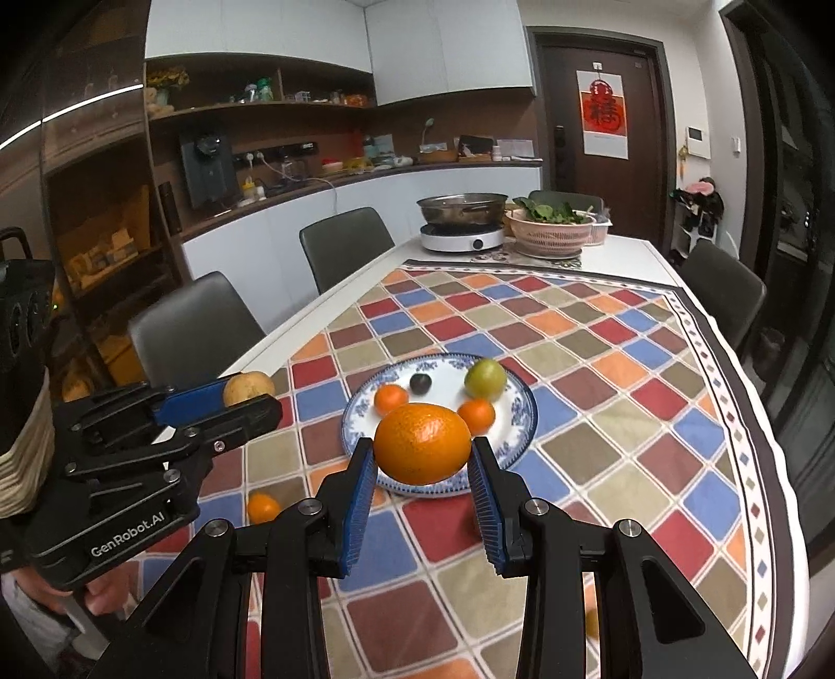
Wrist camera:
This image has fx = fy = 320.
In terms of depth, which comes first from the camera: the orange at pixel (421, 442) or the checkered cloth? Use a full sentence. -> Of the orange at pixel (421, 442) and the checkered cloth, the shallower in depth is the orange.
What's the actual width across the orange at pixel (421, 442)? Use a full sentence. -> A grasp on the orange at pixel (421, 442) requires a jaw opening of about 36 mm.
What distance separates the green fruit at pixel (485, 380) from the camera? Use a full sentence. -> The camera is separated from the green fruit at pixel (485, 380) by 349 mm.
